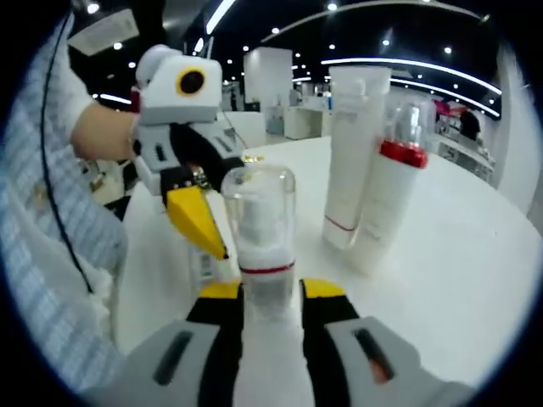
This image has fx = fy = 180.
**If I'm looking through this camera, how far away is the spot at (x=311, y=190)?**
It's 32.8 cm away.

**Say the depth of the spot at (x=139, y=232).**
Close to 22.5 cm.

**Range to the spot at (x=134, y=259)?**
Approximately 17.9 cm.

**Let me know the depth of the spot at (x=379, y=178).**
I'd estimate 11.5 cm.

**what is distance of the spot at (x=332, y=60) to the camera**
It's roughly 376.7 cm from the lens.

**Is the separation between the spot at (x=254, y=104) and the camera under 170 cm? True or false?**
False

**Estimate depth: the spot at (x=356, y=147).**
It's roughly 11.9 cm from the lens.

